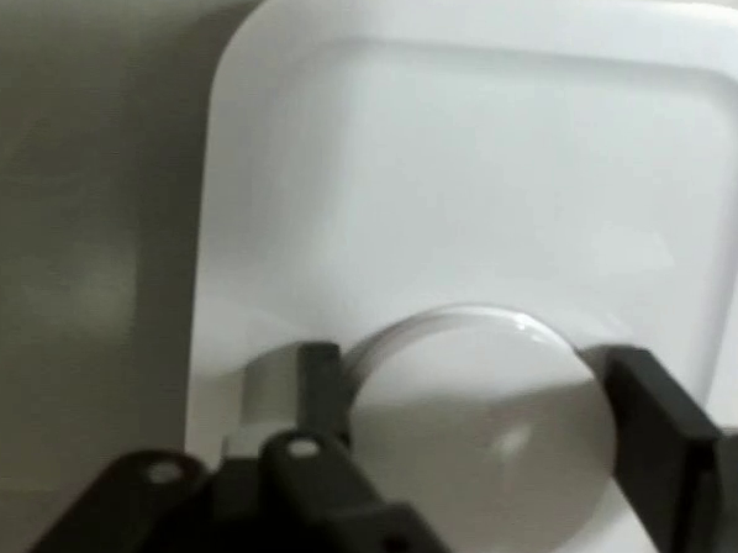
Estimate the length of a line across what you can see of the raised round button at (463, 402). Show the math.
Physical span: about 5.4 cm
Edge pixels: (400, 322), (569, 538)
Span in the image = sqrt((569 - 400)^2 + (538 - 322)^2) = 274 px
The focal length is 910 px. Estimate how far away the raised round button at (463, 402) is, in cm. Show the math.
Distance = focal length * physical span / span in the image = 910 * 5.4 / 274 = 17.9 cm
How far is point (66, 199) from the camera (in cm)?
19.3
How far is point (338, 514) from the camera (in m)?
0.103
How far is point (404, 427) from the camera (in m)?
0.173
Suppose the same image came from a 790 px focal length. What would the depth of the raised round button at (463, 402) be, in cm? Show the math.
Distance = focal length * physical span / span in the image = 790 * 5.4 / 274 = 15.6 cm
